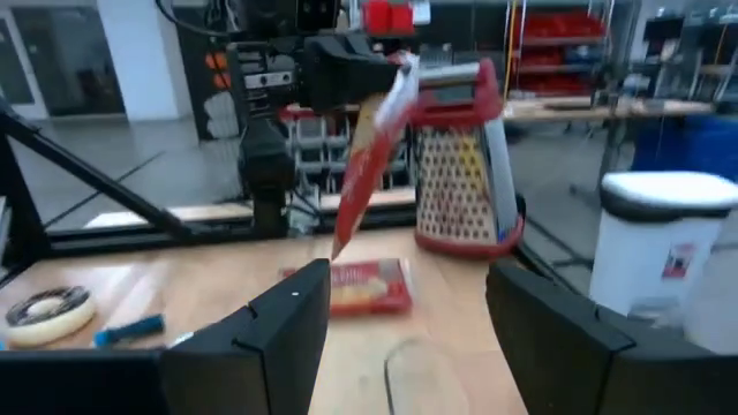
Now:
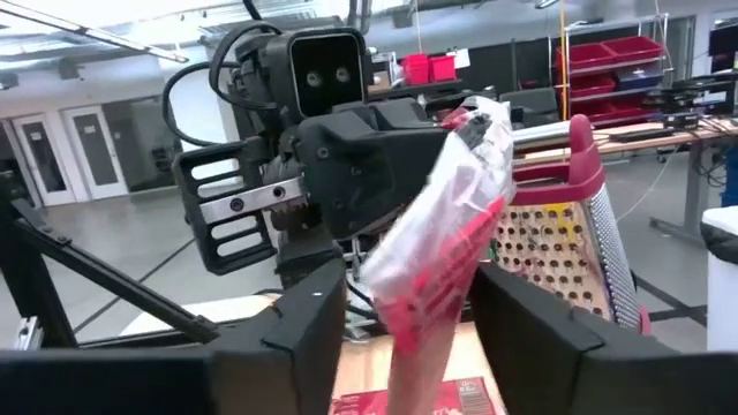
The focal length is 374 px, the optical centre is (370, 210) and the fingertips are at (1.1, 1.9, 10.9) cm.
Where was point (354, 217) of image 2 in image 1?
[329, 104]
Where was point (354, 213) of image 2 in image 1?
[329, 102]
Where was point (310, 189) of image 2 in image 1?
[303, 80]
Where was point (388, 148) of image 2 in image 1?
[351, 65]
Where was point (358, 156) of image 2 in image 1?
[335, 66]
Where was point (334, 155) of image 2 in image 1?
[322, 62]
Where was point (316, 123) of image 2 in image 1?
[315, 40]
